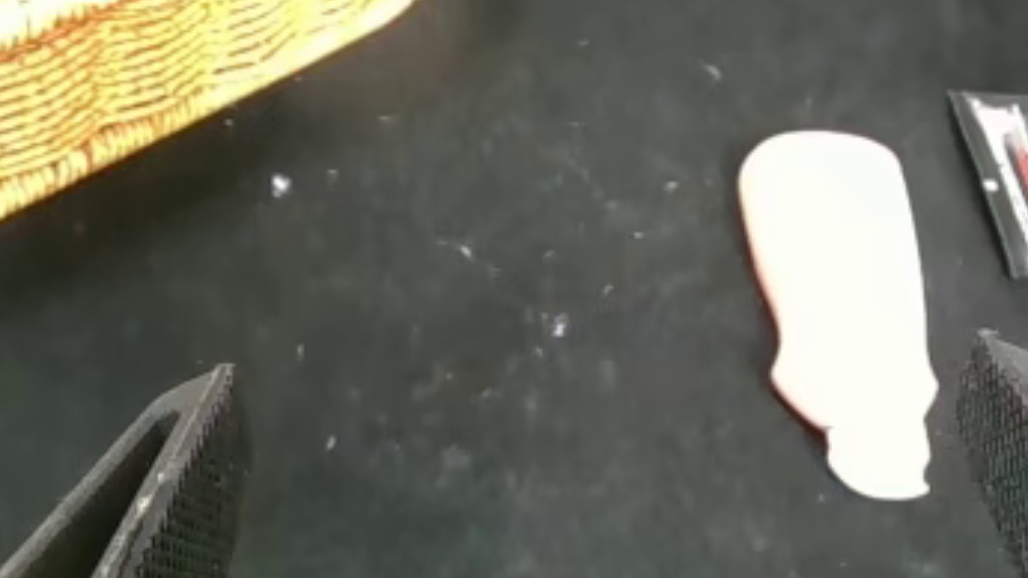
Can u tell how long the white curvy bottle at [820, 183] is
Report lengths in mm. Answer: 116 mm
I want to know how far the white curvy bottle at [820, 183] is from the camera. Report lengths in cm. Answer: 29.9 cm
